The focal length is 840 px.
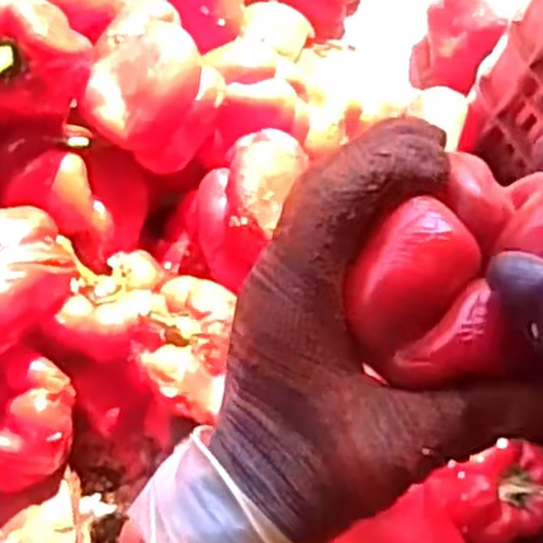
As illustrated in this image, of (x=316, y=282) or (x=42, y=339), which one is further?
(x=42, y=339)

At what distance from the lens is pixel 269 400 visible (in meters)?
0.28

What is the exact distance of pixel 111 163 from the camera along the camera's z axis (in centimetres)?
64.1

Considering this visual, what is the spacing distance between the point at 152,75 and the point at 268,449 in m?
0.38

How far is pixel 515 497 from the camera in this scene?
0.64 metres

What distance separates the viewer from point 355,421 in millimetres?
264

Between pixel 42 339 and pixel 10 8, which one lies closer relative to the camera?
pixel 10 8

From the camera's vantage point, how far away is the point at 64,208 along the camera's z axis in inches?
24.07

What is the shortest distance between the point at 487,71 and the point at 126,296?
0.36 m

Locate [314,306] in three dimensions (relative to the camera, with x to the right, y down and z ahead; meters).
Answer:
(0.013, 0.011, 0.270)

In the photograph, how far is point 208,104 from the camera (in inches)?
24.32

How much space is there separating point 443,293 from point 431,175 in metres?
0.04

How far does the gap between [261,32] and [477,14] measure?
0.20m

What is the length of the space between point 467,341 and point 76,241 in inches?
16.98

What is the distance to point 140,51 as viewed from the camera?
60.1 centimetres

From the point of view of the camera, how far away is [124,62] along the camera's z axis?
1.982ft

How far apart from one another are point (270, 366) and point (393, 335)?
4.0 centimetres

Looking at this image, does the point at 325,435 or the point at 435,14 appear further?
the point at 435,14

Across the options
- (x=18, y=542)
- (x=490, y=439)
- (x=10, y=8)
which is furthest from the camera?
(x=18, y=542)

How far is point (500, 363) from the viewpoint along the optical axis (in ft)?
0.86

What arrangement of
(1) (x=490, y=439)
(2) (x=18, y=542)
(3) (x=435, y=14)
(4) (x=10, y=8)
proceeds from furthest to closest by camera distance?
(3) (x=435, y=14) > (2) (x=18, y=542) > (4) (x=10, y=8) > (1) (x=490, y=439)

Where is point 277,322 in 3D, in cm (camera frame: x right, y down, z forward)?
(0.2, 1.6, 27.2)

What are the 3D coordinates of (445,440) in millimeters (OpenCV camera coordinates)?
(52, 51, 264)
